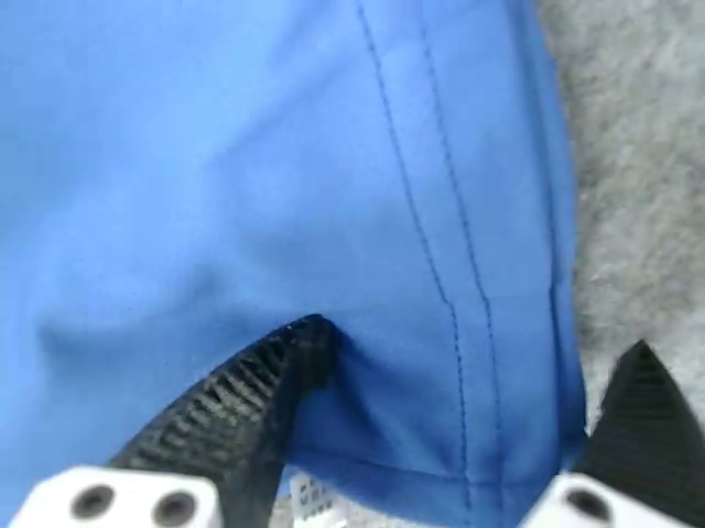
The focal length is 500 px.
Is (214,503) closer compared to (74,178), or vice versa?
(214,503)

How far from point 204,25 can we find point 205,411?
0.072 meters

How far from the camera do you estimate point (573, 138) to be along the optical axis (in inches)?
3.64

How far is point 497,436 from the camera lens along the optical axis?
0.116 m

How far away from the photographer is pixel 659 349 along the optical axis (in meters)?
0.110

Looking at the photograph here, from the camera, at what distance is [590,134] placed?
0.092 m

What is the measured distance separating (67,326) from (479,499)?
112mm

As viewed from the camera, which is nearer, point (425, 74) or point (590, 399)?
point (425, 74)

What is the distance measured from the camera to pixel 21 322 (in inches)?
5.20

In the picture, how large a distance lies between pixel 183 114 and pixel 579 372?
0.330 feet

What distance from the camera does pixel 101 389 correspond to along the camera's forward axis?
0.456 feet

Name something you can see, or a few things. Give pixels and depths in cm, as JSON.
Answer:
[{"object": "blue shirt", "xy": [219, 164], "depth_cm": 10.6}]

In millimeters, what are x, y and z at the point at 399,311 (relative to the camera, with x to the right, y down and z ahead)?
(12, 12, 112)

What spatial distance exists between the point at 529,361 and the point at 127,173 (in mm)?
97

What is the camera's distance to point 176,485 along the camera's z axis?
0.076 meters

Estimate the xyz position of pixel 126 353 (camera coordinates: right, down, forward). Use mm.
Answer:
(-58, 25, 133)

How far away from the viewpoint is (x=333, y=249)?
0.109m

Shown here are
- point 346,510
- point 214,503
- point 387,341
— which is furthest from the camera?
point 346,510
